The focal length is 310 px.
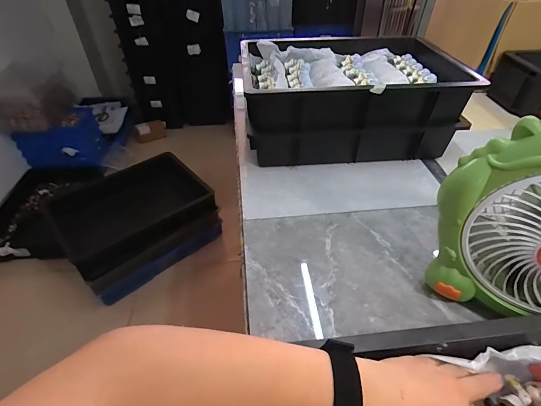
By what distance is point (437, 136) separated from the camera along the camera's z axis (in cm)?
63.8

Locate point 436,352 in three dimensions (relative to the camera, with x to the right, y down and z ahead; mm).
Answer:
(163, 147, 307)

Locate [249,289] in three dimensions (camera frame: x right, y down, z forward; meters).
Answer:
(-0.030, 0.126, 0.454)

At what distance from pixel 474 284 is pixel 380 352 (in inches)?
7.57

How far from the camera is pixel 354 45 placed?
761mm

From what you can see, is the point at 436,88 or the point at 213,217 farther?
the point at 213,217

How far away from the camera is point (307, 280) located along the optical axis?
458mm

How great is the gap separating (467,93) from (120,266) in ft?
5.072

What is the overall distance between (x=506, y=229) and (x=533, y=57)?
841mm

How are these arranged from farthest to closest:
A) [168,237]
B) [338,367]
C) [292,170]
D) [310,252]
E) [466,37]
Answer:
[168,237]
[466,37]
[292,170]
[310,252]
[338,367]

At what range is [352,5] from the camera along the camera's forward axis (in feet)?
5.931

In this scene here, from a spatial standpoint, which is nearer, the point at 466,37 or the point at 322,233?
the point at 322,233

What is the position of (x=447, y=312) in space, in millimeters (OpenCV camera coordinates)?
(239, 148, 422)

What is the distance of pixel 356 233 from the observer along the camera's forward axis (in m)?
0.531

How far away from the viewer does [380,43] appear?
2.515 ft

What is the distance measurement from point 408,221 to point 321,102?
262mm

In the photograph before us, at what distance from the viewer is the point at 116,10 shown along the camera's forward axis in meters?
1.868

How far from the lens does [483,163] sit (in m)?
0.337

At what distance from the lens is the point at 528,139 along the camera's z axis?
31.2cm

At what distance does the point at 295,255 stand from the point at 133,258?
1.294 meters

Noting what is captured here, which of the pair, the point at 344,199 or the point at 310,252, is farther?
the point at 344,199

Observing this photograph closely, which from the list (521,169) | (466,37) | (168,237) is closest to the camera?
(521,169)

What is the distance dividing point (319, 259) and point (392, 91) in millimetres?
317
